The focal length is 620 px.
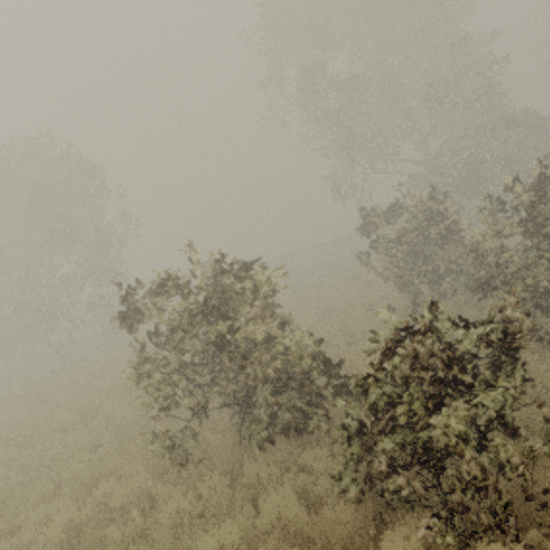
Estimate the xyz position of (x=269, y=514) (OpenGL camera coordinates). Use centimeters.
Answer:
(-19, -287, -845)

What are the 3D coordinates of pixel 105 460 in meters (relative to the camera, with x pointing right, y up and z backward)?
(-3.34, -3.48, -12.23)

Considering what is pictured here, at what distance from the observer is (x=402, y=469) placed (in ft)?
27.6

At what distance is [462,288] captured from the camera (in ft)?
58.3

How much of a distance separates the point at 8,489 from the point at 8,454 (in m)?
3.29

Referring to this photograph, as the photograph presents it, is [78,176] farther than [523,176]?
Yes

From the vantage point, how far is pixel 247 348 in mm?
11146

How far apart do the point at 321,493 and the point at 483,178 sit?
2257 centimetres

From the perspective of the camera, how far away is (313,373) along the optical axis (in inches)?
408

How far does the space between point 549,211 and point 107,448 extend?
9.96 metres

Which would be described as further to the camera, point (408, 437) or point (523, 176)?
point (523, 176)

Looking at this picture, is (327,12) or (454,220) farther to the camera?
(327,12)

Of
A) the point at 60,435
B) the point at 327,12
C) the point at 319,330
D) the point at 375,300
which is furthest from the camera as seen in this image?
the point at 327,12

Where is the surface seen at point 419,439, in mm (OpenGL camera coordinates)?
(1422, -1650, -7442)

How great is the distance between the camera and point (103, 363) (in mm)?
24810

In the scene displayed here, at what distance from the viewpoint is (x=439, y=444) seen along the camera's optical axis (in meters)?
6.63

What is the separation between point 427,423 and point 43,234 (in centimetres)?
2725

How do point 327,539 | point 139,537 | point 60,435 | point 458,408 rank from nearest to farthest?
point 458,408, point 327,539, point 139,537, point 60,435

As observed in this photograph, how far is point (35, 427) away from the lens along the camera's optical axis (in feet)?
57.1

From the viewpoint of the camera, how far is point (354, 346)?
1581cm

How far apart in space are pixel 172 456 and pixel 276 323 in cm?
270

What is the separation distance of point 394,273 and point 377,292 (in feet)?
13.5

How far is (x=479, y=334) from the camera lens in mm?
7321
